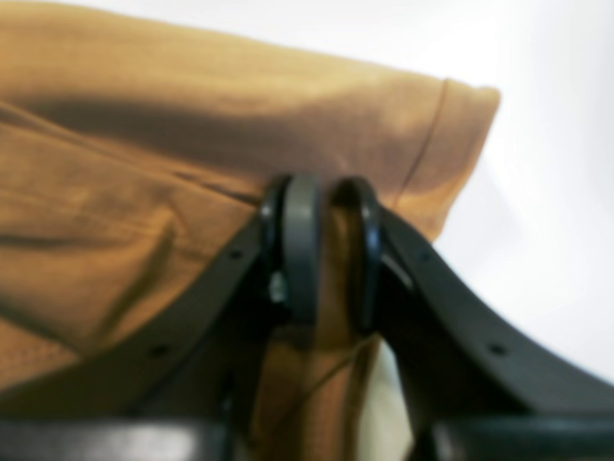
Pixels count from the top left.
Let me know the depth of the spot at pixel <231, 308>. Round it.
about 0.07 m
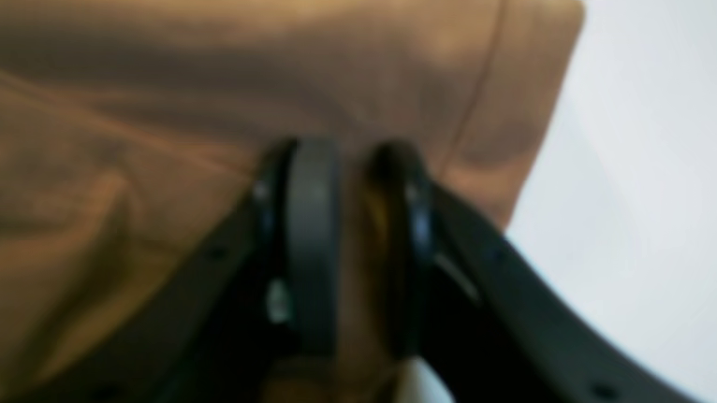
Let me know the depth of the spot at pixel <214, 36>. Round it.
about 0.11 m
